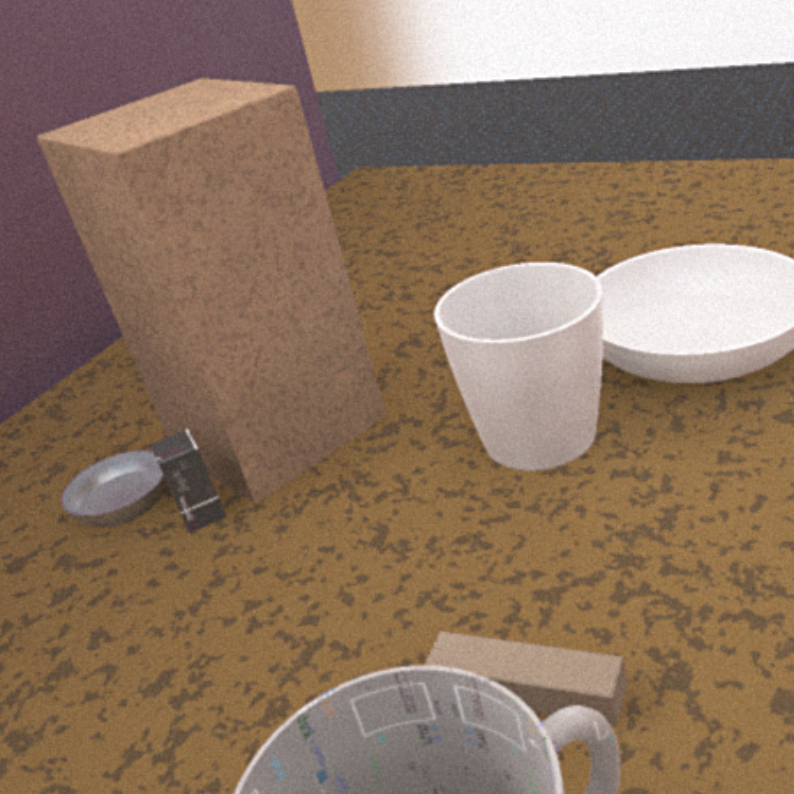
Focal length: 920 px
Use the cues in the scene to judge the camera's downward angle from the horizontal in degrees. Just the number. 30
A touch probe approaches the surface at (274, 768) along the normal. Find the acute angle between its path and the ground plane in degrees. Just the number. 0
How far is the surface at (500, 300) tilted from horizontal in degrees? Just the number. 84
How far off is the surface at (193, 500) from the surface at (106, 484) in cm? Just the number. 9.6
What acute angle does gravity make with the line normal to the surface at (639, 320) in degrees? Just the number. 1
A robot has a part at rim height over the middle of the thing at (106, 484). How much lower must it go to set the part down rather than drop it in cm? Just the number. 1.2
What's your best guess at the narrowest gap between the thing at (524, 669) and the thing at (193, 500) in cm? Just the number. 18.5
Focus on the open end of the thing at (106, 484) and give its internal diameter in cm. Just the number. 6.1
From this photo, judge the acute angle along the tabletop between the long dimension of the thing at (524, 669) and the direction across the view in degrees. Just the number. 24
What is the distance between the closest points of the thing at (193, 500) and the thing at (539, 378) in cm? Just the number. 14.6
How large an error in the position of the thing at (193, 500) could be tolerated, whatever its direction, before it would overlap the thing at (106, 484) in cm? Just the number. 1.6
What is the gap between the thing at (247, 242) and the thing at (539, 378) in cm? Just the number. 6.2
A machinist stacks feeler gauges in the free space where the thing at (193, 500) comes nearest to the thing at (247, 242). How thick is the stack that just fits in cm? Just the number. 0.9
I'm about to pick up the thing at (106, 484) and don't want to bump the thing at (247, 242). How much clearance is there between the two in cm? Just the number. 1.4
